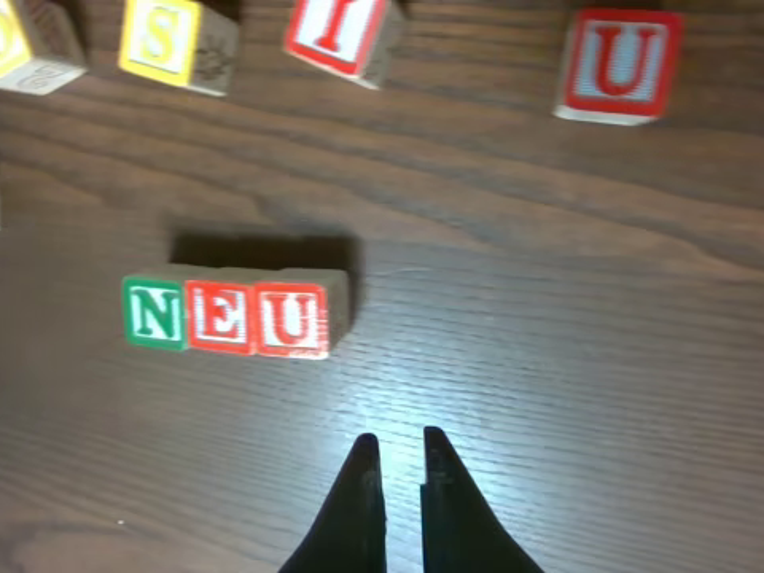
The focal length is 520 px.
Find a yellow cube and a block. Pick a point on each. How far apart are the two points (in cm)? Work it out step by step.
Yellow cube: at (180, 38), depth ~ 18.8 cm
Block: at (619, 66), depth ~ 15.8 cm
Offset in the image plane ~ 14.9 cm
Depth offset = 18.8 - 15.8 = 3.0 cm
Straight-line distance = sqrt(offset in the image plane**2 + depth offset**2) = sqrt(14.9**2 + 3.0**2) = 15.2 cm
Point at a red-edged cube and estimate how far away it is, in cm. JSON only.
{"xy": [344, 32], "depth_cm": 17.5}
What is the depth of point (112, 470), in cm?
28.0
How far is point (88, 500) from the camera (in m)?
0.289
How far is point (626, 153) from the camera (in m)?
0.189
